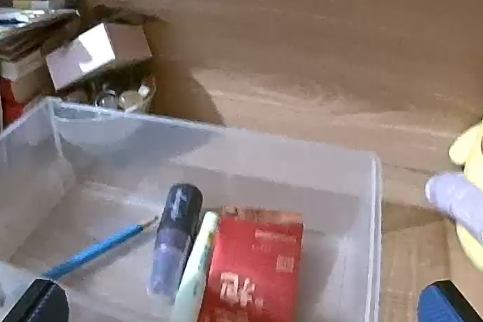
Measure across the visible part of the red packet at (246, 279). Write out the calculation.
True span ≈ 5.4 cm
Endpoints: (208, 274), (296, 286)
Span in the image = sqrt((296 - 208)^2 + (286 - 274)^2) = 89 px
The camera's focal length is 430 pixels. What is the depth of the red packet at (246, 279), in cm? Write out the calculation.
Depth = focal length * true span / span in the image = 430 * 5.4 / 89 = 26.1 cm
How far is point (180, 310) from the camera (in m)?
0.237
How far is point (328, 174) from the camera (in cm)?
28.8
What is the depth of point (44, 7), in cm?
35.6
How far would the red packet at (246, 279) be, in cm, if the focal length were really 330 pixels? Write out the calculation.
Depth = focal length * true span / span in the image = 330 * 5.4 / 89 = 20.0 cm
